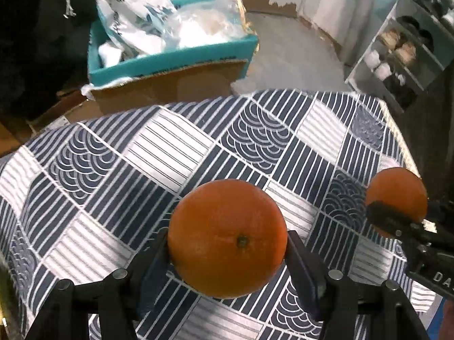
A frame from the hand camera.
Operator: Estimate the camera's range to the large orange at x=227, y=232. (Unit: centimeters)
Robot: 8.8cm.
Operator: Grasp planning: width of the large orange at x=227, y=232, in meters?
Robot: 0.059m.
